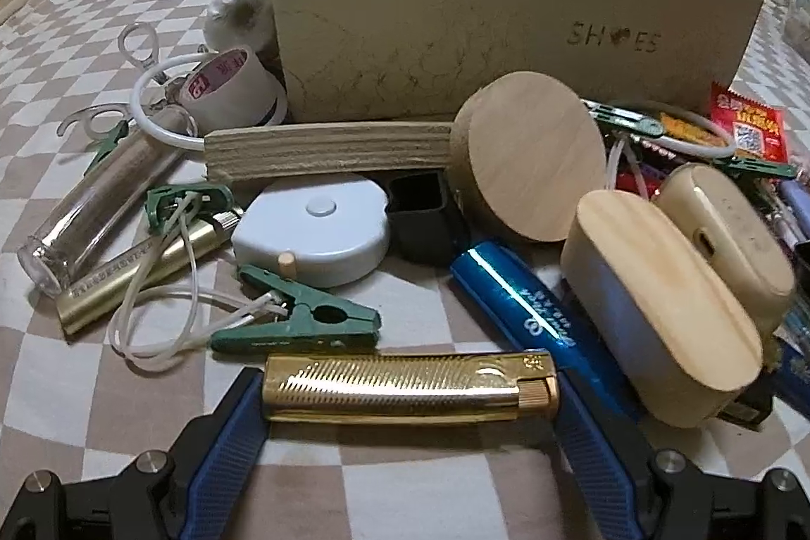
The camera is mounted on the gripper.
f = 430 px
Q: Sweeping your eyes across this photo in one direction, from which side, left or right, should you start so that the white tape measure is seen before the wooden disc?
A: left
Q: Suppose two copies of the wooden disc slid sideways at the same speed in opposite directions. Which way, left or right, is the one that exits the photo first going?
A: right
